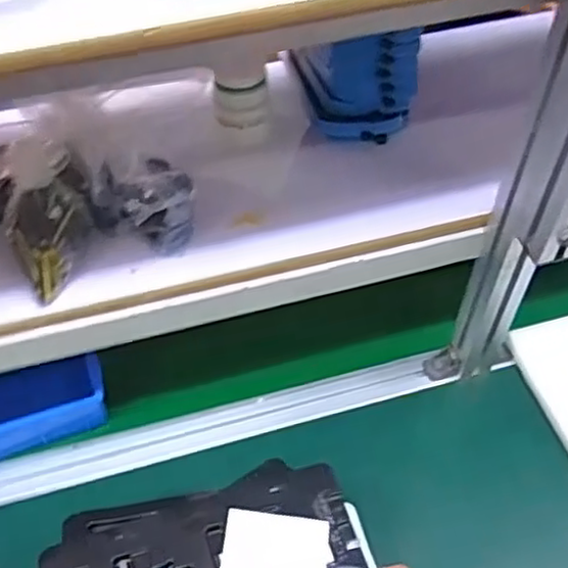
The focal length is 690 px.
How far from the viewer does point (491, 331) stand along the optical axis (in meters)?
0.752

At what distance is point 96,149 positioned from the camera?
1.781ft

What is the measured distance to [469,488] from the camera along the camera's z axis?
76.0 centimetres

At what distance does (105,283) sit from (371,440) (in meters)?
0.365

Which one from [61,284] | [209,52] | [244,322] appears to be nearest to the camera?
[61,284]

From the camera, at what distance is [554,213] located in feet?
1.848

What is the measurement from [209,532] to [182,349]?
43.8cm

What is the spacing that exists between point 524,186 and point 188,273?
12.11 inches

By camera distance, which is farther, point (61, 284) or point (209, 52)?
point (209, 52)

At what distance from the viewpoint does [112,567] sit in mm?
597

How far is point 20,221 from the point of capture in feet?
1.885

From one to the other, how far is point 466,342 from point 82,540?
447 millimetres

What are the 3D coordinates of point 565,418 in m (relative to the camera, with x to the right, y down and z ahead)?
(0.447, 0.216, 1.102)

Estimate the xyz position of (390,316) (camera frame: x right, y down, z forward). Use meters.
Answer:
(0.154, 0.049, 1.008)

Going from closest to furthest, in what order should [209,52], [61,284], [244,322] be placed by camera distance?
[61,284]
[209,52]
[244,322]

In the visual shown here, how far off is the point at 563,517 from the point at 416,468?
6.26 inches

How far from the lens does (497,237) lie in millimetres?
654

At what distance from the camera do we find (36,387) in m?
0.774

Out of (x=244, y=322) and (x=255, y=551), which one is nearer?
(x=255, y=551)

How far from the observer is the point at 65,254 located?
23.10 inches

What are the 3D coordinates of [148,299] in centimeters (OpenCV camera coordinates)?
(-12.3, 1.6, 63.0)

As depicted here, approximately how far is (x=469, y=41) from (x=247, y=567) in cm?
53.8
